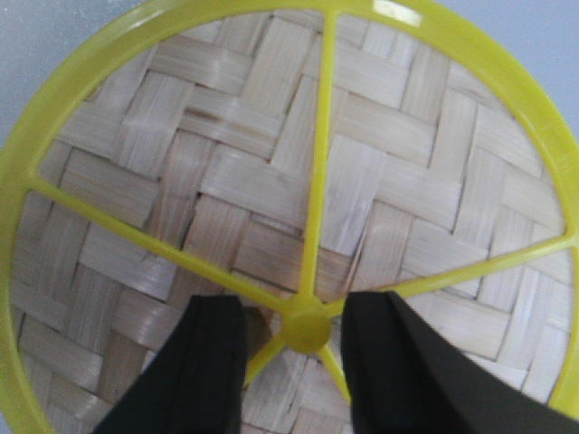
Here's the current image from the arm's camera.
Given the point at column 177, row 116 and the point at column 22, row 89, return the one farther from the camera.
That's the point at column 22, row 89.
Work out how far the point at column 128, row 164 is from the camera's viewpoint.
140 mm or so.
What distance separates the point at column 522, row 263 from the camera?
It's about 149 mm away.
